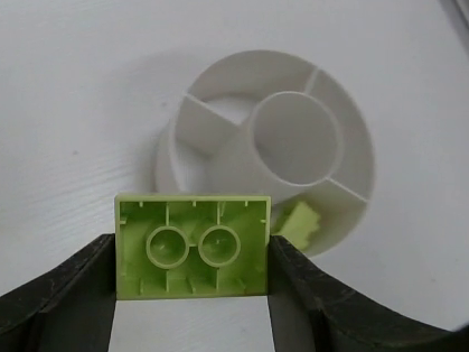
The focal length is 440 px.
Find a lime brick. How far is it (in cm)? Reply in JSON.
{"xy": [191, 241], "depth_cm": 14.0}
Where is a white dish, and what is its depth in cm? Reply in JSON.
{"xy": [356, 142], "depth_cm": 32.1}
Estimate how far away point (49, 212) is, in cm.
33.4
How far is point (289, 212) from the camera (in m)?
0.325
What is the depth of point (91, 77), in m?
0.366
